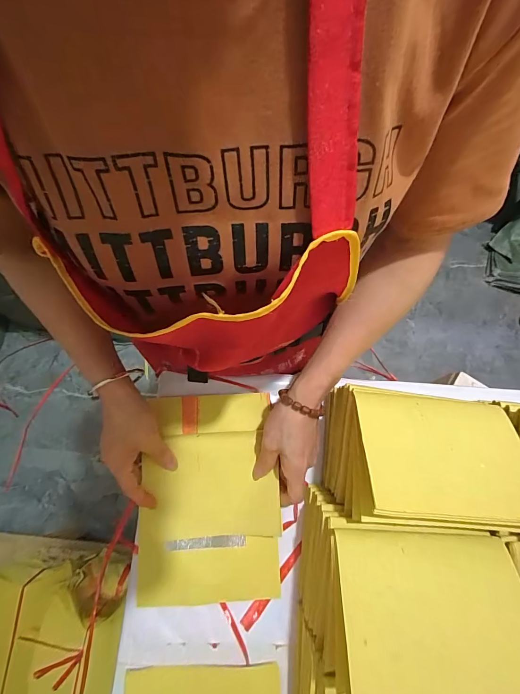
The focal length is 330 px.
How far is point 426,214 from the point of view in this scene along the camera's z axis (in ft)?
0.846

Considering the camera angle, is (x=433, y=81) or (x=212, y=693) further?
(x=212, y=693)

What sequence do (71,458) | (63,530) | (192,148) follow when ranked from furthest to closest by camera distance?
(71,458) > (63,530) > (192,148)

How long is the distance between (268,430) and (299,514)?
12.4cm

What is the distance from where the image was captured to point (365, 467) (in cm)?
28.7

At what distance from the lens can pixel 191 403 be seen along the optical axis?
42.1 centimetres

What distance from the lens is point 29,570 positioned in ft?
3.392

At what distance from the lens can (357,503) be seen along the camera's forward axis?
0.294 meters

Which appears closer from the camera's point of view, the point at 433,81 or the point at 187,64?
the point at 187,64

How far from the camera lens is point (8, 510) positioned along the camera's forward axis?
3.880 ft

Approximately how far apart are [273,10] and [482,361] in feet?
5.284

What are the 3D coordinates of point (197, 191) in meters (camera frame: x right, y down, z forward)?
(-0.032, -0.078, 0.167)

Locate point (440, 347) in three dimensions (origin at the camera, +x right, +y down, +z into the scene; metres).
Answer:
(0.767, 0.003, 1.410)

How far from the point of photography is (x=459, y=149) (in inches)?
8.37

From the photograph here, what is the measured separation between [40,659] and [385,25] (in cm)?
112.1

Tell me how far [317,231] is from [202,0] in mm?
101

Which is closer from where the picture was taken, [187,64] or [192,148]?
[187,64]

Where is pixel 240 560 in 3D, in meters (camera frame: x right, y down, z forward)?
(-0.022, 0.240, 0.373)

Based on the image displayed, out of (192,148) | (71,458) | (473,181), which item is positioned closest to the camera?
(192,148)

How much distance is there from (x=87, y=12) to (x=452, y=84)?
159mm

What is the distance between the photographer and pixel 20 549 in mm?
1070

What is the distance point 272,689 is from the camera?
346 mm

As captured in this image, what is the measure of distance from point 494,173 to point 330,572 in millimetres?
341
